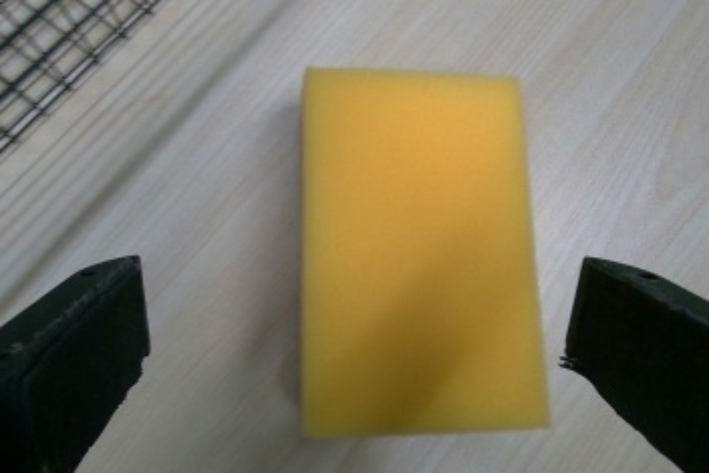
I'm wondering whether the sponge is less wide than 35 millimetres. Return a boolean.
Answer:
false
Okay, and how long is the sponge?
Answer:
106 millimetres
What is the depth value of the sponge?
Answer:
127 millimetres
